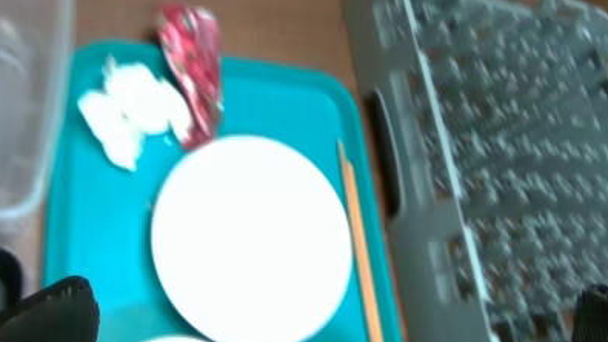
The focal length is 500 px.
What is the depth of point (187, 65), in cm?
45.9
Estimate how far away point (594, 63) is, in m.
0.852
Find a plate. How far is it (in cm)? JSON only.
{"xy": [251, 248], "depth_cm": 45.1}
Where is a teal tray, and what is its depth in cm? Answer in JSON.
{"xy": [290, 103], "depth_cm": 54.1}
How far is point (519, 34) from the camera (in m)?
0.795
